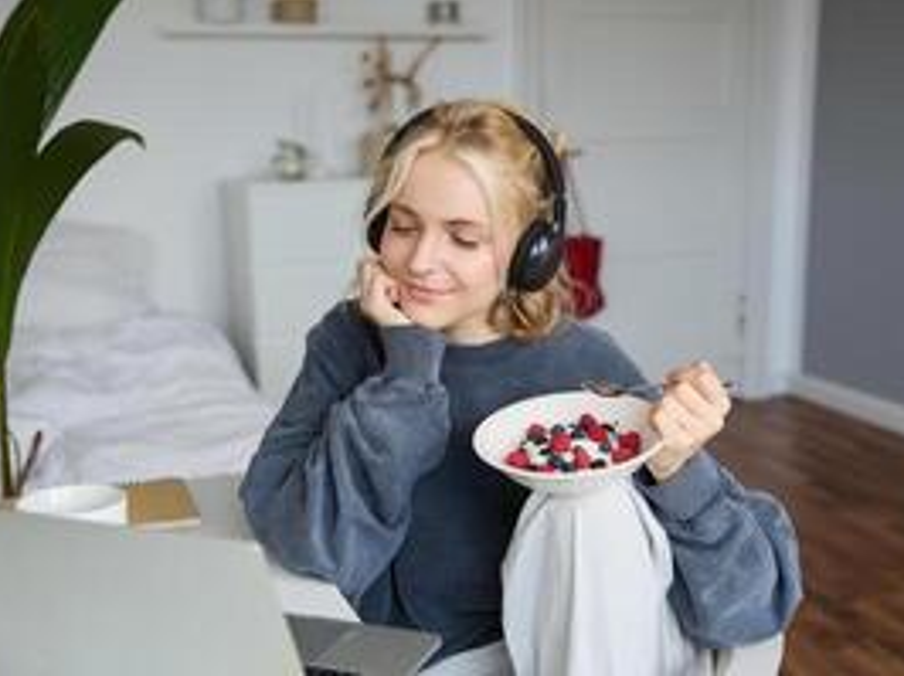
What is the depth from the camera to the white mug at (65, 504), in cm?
112.2
